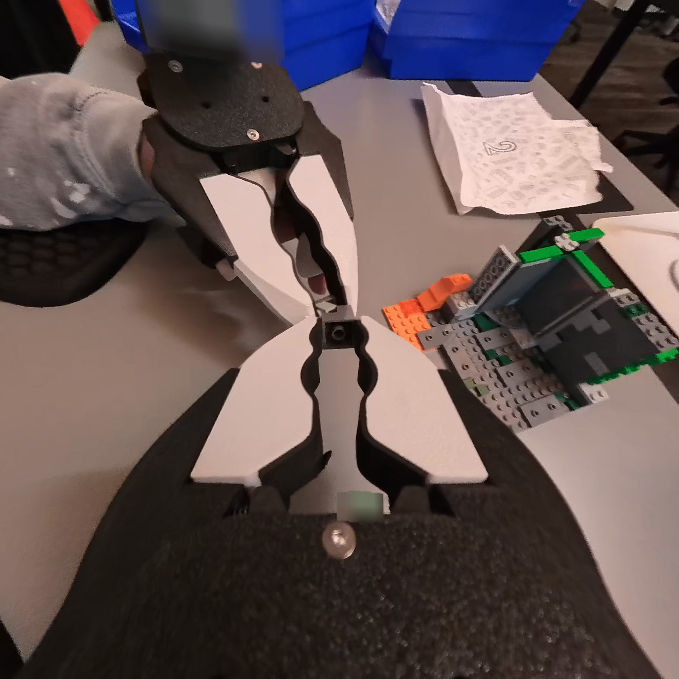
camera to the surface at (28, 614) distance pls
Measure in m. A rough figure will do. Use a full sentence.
The surface at (28, 614) appears at a camera distance of 0.15 m.
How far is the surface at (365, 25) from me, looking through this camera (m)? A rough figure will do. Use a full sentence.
In this image, the depth of the surface at (365, 25) is roughly 0.42 m.
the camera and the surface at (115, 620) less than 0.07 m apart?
Yes
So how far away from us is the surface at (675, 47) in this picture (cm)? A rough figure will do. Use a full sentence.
In this image, the depth of the surface at (675, 47) is roughly 295 cm.
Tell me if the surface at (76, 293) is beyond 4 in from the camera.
Yes
